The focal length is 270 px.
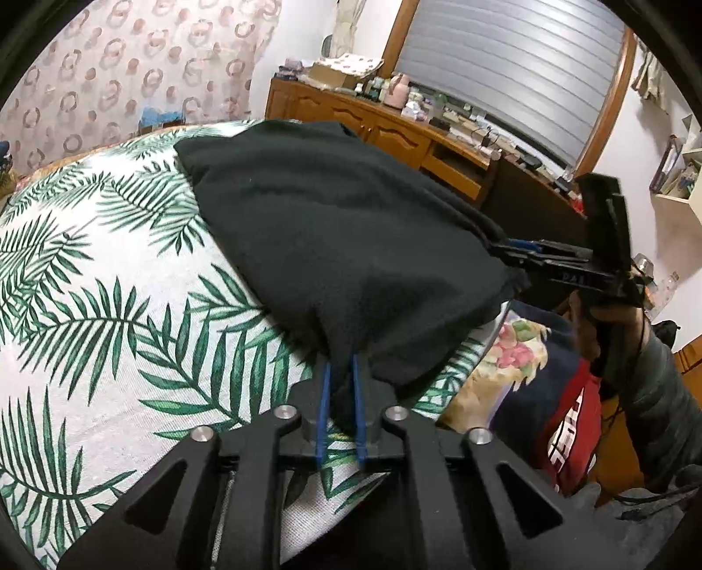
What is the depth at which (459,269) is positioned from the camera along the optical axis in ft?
0.576

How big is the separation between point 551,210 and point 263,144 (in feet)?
2.446

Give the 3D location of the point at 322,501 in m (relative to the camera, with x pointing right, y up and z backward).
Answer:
(-0.011, -0.093, -0.099)

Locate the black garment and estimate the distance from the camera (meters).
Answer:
(351, 228), 0.168 meters

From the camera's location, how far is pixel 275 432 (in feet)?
0.232

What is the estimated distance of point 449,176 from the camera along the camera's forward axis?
3.516 ft

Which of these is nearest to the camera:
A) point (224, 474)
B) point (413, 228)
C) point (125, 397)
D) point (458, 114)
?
point (224, 474)

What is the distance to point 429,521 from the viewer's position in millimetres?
42

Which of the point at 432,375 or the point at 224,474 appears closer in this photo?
the point at 224,474

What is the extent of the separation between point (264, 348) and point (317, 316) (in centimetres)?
3.6

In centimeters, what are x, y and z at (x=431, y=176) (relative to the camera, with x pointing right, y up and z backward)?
(40.9, 58.2, -116.5)

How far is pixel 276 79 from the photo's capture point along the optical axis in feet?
5.137

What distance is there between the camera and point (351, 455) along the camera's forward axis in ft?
0.386

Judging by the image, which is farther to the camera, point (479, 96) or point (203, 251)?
point (479, 96)

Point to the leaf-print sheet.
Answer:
[88, 307]

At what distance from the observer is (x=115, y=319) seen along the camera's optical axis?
11.6cm

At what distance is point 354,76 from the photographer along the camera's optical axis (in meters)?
1.310

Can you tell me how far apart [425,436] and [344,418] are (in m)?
0.059

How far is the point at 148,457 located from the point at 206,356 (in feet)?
0.206
